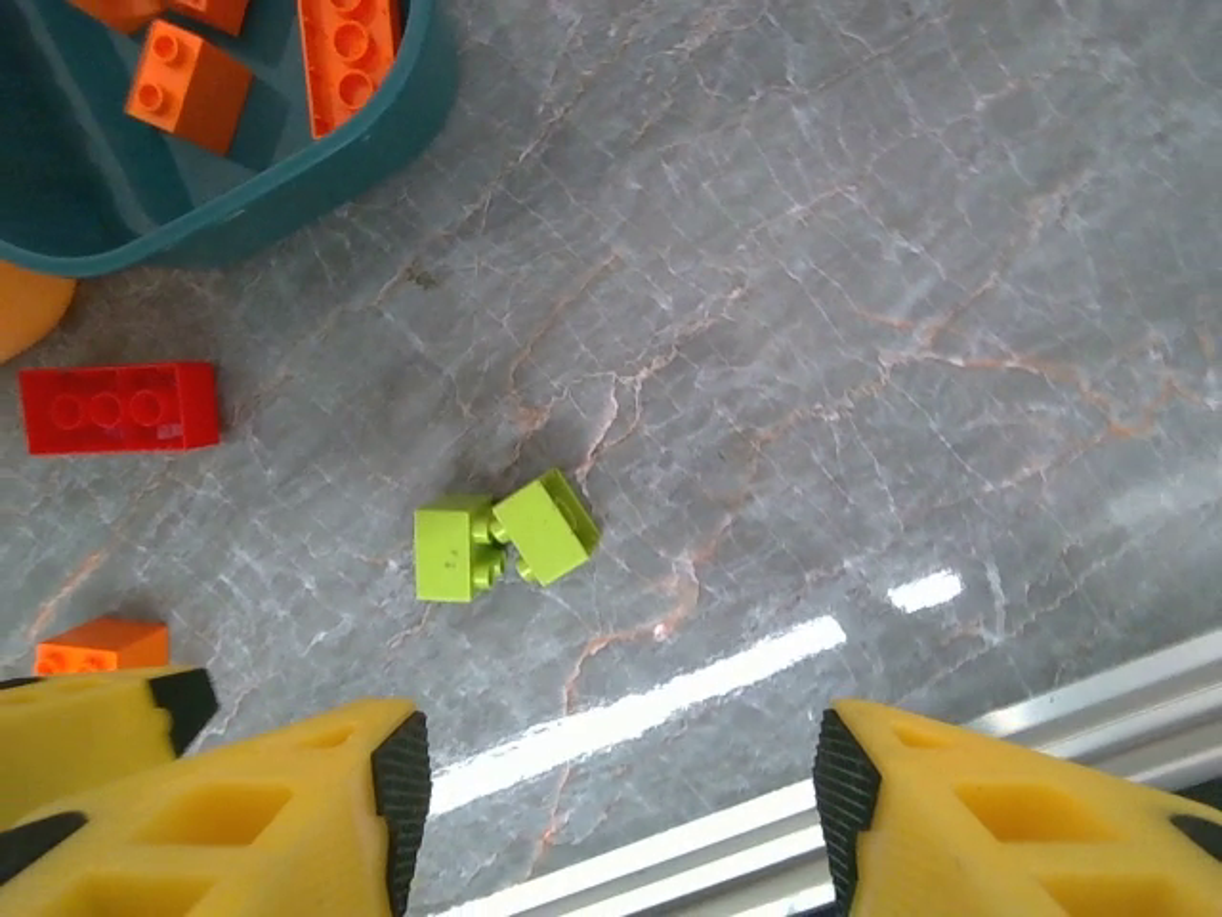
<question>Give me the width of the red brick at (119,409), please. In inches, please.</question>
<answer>about 1.3 in</answer>
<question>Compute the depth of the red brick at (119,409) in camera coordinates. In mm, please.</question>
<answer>about 272 mm</answer>
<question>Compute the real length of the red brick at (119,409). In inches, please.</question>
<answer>about 2.7 in</answer>
